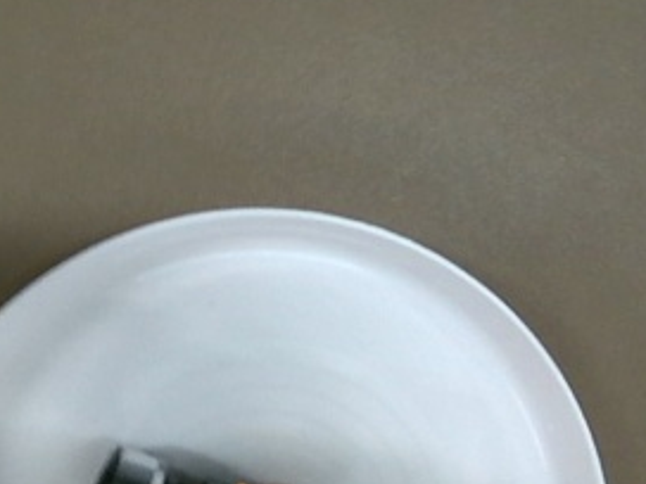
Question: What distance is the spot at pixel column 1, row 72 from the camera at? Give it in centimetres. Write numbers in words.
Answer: Twenty-five centimetres

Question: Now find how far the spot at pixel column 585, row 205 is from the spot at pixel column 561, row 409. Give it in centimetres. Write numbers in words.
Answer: Six centimetres

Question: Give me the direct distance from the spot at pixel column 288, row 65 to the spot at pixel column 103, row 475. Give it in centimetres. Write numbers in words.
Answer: Twelve centimetres

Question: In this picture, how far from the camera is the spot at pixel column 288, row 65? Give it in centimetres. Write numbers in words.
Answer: Twenty-five centimetres

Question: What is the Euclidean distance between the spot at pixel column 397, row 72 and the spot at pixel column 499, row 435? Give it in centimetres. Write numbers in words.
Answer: Ten centimetres

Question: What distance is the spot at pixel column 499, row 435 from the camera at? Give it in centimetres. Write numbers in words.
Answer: Twenty-five centimetres

